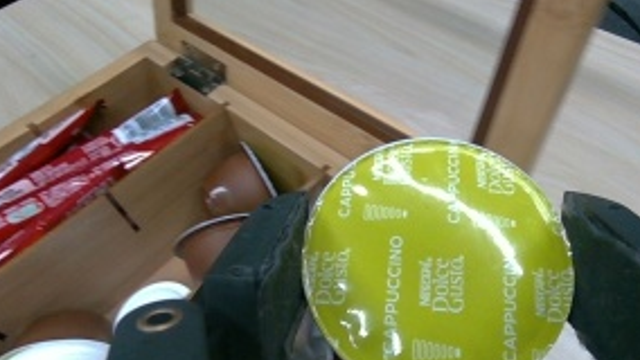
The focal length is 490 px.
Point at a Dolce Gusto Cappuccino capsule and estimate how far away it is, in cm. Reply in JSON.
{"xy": [440, 275], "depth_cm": 8.3}
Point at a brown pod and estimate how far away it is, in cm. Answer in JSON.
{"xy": [237, 187], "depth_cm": 23.9}
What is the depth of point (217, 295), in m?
0.066
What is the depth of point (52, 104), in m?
0.253
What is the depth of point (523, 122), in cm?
16.9
